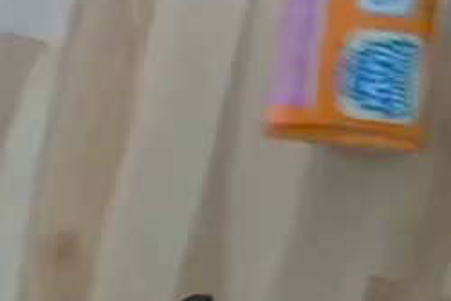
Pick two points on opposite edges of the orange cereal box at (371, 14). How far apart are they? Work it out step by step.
Real size ≈ 3.8 cm
Opposite edges: (287, 5), (434, 21)
Size in the image = √((434 - 287)² + (21 - 5)²) = 148 px
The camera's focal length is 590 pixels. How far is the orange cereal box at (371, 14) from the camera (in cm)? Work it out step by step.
Depth = focal length · real size / size in the image = 590 · 3.8 / 148 = 15.1 cm
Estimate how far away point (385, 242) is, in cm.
27.7
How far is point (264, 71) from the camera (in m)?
0.276
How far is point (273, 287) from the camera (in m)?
0.288
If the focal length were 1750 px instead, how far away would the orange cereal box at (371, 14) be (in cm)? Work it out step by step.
Depth = focal length · real size / size in the image = 1750 · 3.8 / 148 = 44.9 cm
